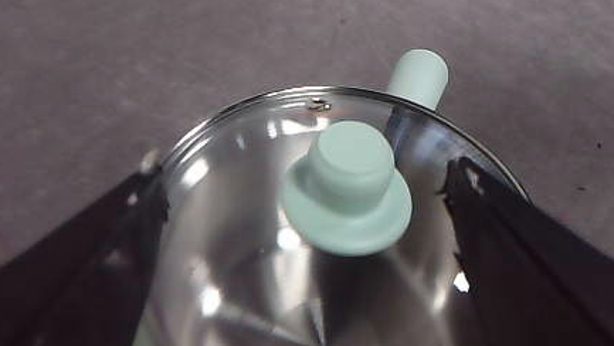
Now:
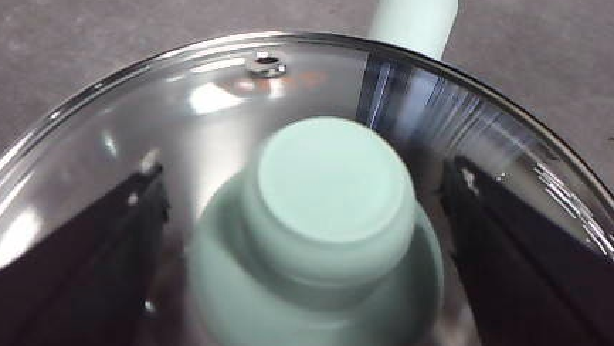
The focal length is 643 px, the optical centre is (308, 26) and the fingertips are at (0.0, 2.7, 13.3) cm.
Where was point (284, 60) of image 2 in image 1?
[329, 102]
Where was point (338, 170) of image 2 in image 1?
[357, 144]
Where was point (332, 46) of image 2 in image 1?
[360, 99]
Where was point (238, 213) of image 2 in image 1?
[307, 166]
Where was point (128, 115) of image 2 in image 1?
[247, 126]
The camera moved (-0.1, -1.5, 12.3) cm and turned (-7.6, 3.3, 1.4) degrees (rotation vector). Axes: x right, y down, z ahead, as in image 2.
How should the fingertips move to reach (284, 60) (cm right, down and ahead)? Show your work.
Same point in image 1: (329, 102)
Lens distortion: small
Without the rotation = (329, 102) rotated by (7.6, -3.3, -1.4) degrees = (293, 16)
Parallax in y = 16 - 60 = -44 px
Pixels from centre = 16 - 26 = -10 px
Depth = (focal length * move down - pixels from centre * move ahead) / parallax = (643 * (-1.5) - (-10) * 12.3) / (-44) = (-964.5 - (-123)) / (-44) = -841.5 / (-44) = 19.1 cm
Right of the camera = (x - centre x) * depth / focal length = (284 - 308) * 19.1 / 643 = -0.7 cm
Down from the camera = (y - centre y) * depth / focal length = (60 - 26) * 19.1 / 643 = 1.0 cm
From the fingertips = (right, down, depth) - fingertips = (-0.7, 1.0, 19.1) - (0.0, 2.7, 13.3) = (-0.7, -1.7, 5.8) cm
Between the fingers? no
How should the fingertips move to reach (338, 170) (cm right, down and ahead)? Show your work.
Same point in image 1: (357, 144)
Lens distortion: small
Without the rotation = (357, 144) rotated by (7.6, -3.3, -1.4) degrees = (321, 56)
Parallax in y = 56 - 170 = -114 px
Pixels from centre = 56 - 26 = 30 px
Depth = (focal length * move down - pixels from centre * move ahead) / parallax = (643 * (-1.5) - 30 * 12.3) / (-114) = (-964.5 - 369) / (-114) = -1333.5 / (-114) = 11.7 cm
Right of the camera = (x - centre x) * depth / focal length = (338 - 308) * 11.7 / 643 = 0.5 cm
Down from the camera = (y - centre y) * depth / focal length = (170 - 26) * 11.7 / 643 = 2.6 cm
From the fingertips = (right, down, depth) - fingertips = (0.5, 2.6, 11.7) - (0.0, 2.7, 13.3) = (0.5, -0.1, -1.6) cm
Between the fingers? yes
